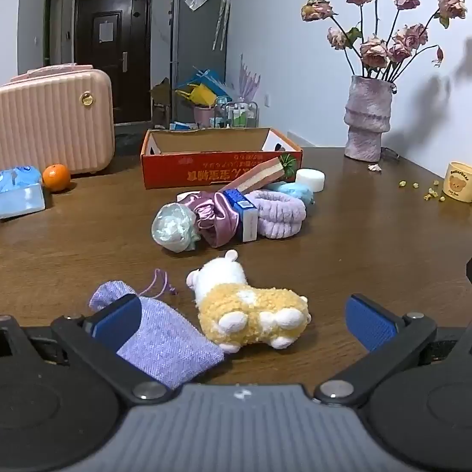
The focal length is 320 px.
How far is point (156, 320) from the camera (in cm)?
26.1
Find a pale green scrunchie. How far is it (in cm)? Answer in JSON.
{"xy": [173, 228], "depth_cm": 40.3}
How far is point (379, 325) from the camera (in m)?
0.11
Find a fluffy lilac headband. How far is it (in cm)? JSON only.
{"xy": [281, 217], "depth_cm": 45.9}
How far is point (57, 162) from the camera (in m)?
0.62
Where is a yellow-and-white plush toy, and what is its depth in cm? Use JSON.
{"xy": [246, 305], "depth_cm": 27.3}
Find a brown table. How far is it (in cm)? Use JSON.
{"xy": [375, 232], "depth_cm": 50.8}
